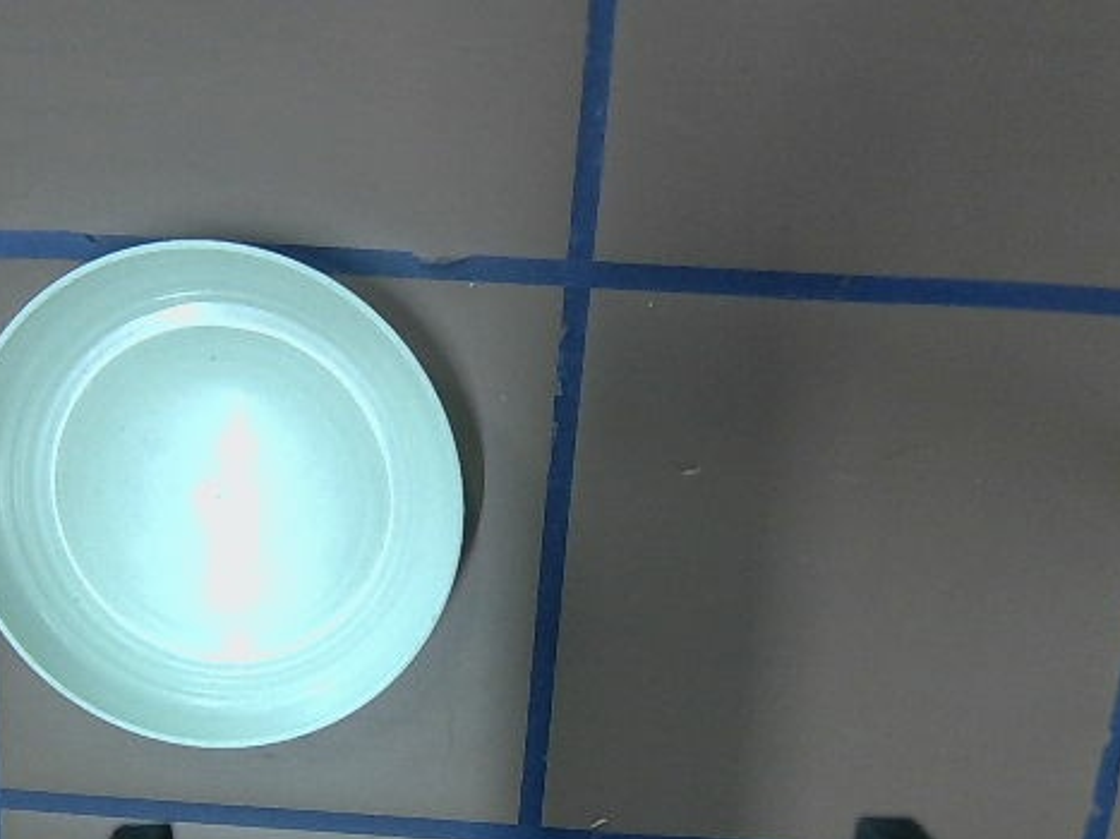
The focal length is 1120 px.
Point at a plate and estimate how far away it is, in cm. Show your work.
Pixel: (207, 466)
Endpoints: (208, 243), (208, 746)
Apparent size = 746 − 243 = 503 px
Actual size ≈ 19.5 cm
Distance from the camera = focal length × actual size / apparent size = 1120 × 19.5 / 503 = 43.4 cm
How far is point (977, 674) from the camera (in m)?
0.46
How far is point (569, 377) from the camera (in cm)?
43.5
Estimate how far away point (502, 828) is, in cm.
48.6
